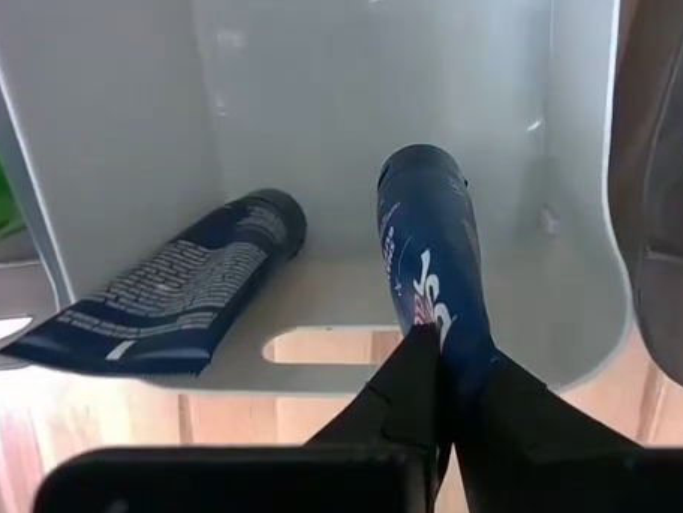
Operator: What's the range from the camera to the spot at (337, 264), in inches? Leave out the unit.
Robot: 7.5
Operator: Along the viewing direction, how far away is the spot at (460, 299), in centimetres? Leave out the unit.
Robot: 9.4
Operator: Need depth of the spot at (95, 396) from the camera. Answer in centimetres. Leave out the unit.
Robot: 25.3
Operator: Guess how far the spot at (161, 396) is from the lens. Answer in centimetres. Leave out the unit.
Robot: 24.4
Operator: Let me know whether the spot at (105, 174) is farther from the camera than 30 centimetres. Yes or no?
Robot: No
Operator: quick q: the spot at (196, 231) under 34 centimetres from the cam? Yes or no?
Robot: Yes
